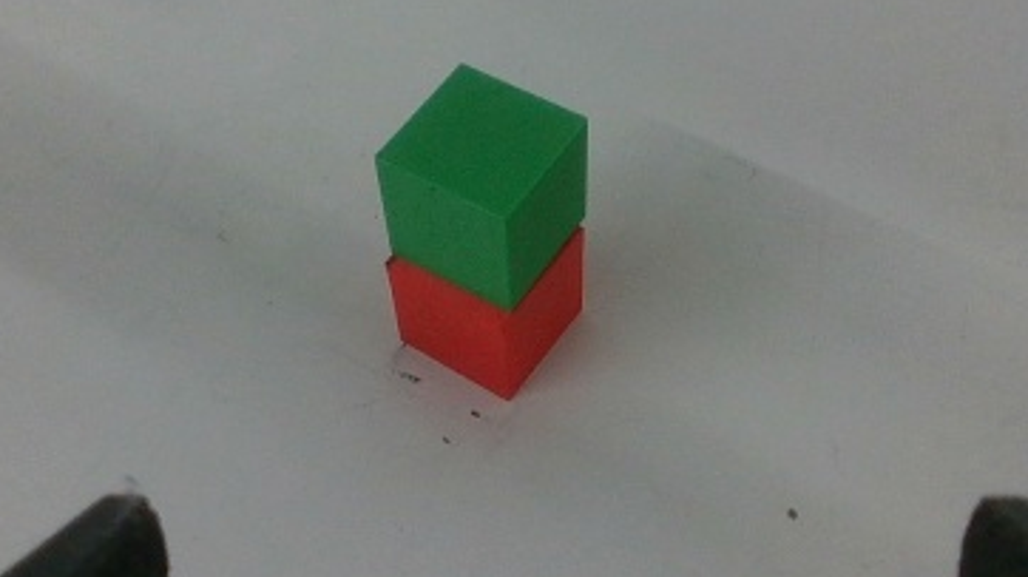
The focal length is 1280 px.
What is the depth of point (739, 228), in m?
0.517
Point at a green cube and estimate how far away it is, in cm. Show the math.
Pixel: (484, 157)
Edges: (438, 273), (525, 94)
Span in pixels = √((525 - 438)² + (273 - 94)²) = 199 px
True span ≈ 6.6 cm
Depth = focal length · true span / span in pixels = 1280 · 6.6 / 199 = 42.5 cm
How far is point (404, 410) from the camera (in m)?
0.473
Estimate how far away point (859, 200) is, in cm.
52.5
